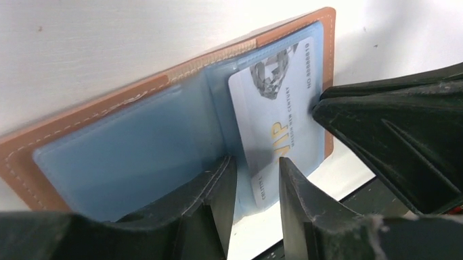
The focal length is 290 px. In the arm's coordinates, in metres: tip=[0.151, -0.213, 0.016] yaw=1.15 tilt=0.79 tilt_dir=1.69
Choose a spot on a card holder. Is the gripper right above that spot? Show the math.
Card holder: at (101, 159)
Going straight down, the gripper lands at: (251, 158)
Offset right in the picture ≈ -0.064 m
Offset up in the picture ≈ 0.026 m
Picture right, in the arm's axes = (cos(yaw), sin(yaw)) = (cos(1.15), sin(1.15)) = (0.408, 0.913)
Picture up, in the arm's axes = (-sin(yaw), cos(yaw)) = (-0.913, 0.408)
Move = offset right * picture right + offset up * picture up = -0.064 * (0.408, 0.913) + 0.026 * (-0.913, 0.408) = (-0.050, -0.048) m
New position = tip + move = (0.151, -0.213) + (-0.050, -0.048) = (0.101, -0.261) m
Length of the move = sqrt((-0.050)^2 + (-0.048)^2) = 0.069 m
Lined up (within 0.02 m)? 0.069 >= 0.02, so no
